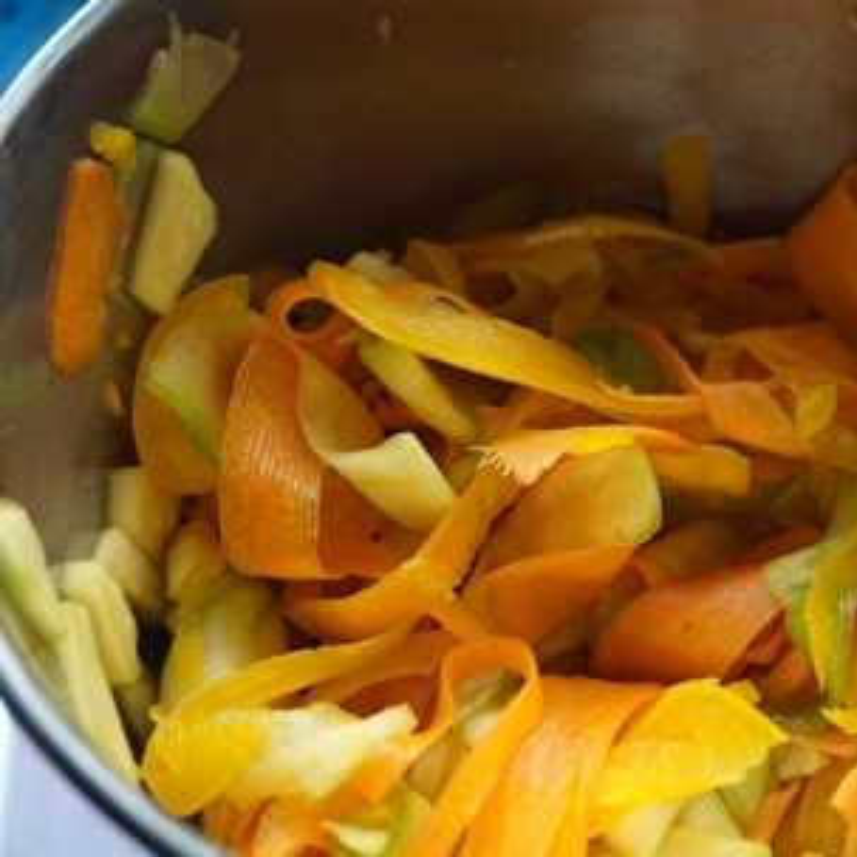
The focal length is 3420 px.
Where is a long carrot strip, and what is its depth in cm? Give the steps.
Pixel: (270, 470)
Edge pixels: (261, 337), (275, 575)
Apparent size = √((275 − 261)² + (575 − 337)²) = 238 px
Real size ≈ 4.3 cm
Distance = focal length × real size / apparent size = 3420 × 4.3 / 238 = 61.8 cm
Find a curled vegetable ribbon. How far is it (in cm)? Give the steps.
Pixel: (238, 742)
Edge pixels: (148, 784), (405, 629)
Apparent size = √((405 − 148)² + (784 − 629)²) = 300 px
Real size ≈ 5.1 cm
Distance = focal length × real size / apparent size = 3420 × 5.1 / 300 = 58.1 cm
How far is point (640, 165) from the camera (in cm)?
68.6
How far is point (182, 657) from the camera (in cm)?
61.0
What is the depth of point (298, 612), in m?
0.62
